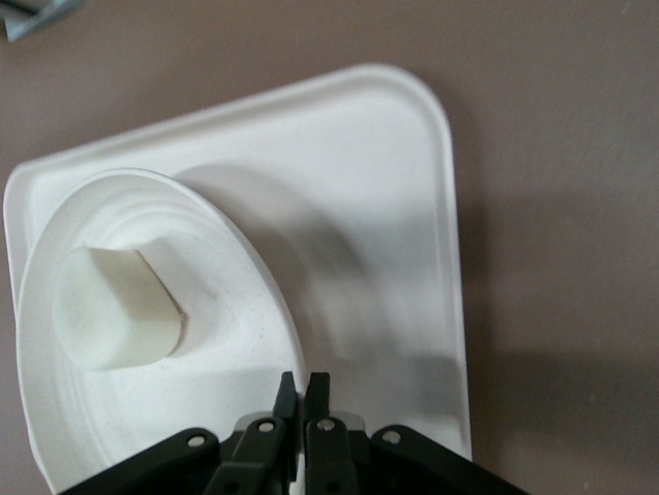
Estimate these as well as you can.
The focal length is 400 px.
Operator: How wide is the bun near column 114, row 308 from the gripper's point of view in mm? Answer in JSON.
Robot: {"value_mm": 61}
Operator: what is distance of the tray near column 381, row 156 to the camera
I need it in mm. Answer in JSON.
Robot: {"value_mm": 161}
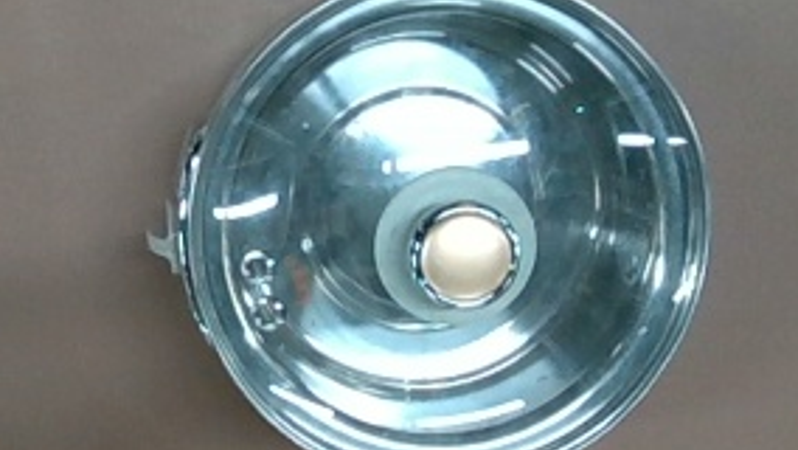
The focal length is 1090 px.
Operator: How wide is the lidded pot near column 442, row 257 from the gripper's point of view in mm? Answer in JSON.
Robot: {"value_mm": 237}
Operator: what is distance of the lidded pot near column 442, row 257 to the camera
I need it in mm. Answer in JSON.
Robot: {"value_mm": 452}
